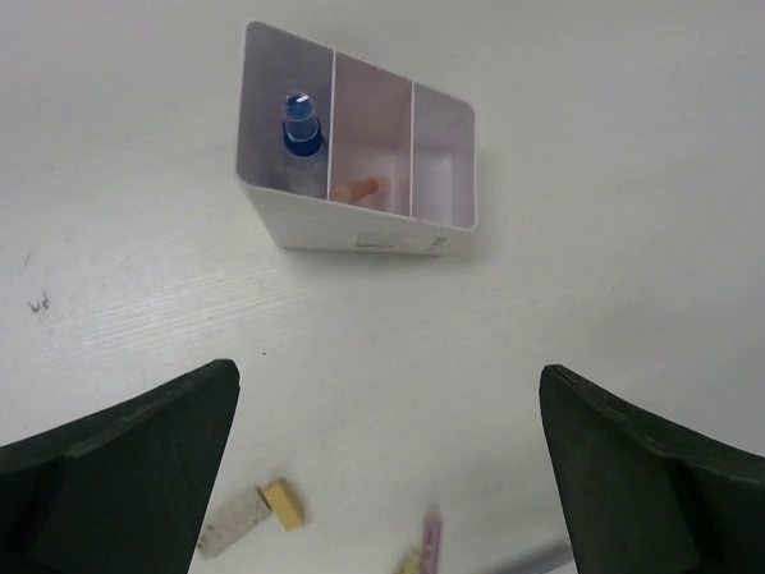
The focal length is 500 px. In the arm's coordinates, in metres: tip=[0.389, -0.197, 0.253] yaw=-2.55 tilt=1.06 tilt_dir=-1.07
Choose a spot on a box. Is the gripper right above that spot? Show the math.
Box: pixel (393, 128)
Where the gripper would land: (347, 390)
Error right in the image ≈ 0.025 m
Error up in the image ≈ 0.182 m
Image right, in the arm's axes = (cos(yaw), sin(yaw)) = (cos(-2.55), sin(-2.55)) = (-0.830, -0.558)
Image up, in the arm's axes = (-sin(yaw), cos(yaw)) = (0.558, -0.830)
Move = error right × image right + error up × image up = 0.025 × (-0.830, -0.558) + 0.182 × (0.558, -0.830) = (0.081, -0.165) m
Target = tip + move = (0.389, -0.197) + (0.081, -0.165) = (0.470, -0.362) m
Length of the move = √(0.081² + (-0.165)²) = 0.184 m
Lined up (within 0.02 m)? 0.184 ≥ 0.02, so no
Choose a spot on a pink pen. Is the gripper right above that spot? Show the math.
Pink pen: pixel (433, 523)
Where the gripper would land: (347, 390)
Error right in the image ≈ 0.064 m
Error up in the image ≈ -0.097 m
Image right, in the arm's axes = (cos(yaw), sin(yaw)) = (cos(-2.55), sin(-2.55)) = (-0.830, -0.558)
Image up, in the arm's axes = (-sin(yaw), cos(yaw)) = (0.558, -0.830)
Move = error right × image right + error up × image up = 0.064 × (-0.830, -0.558) + (-0.097) × (0.558, -0.830) = (-0.107, 0.045) m
Target = tip + move = (0.389, -0.197) + (-0.107, 0.045) = (0.282, -0.152) m
Length of the move = √((-0.107)² + 0.045²) = 0.116 m
Lined up (within 0.02 m)? 0.116 ≥ 0.02, so no
